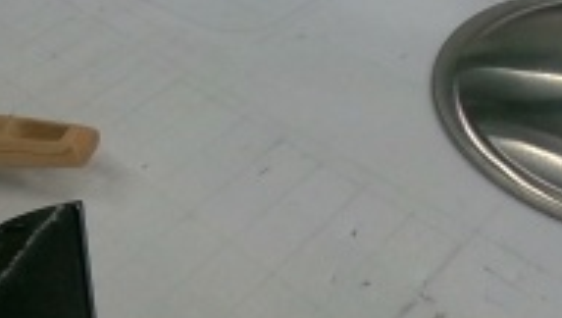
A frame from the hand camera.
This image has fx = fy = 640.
Prompt: Determine whether the point at (554, 192) is positioned at a distance of less than 100 mm from the camera.
Response: No

Prompt: how about the point at (172, 272), is it farther than 400 mm from the camera
Response: No

Prompt: Would you say the point at (507, 136) sits under 100 mm away from the camera?
Response: No

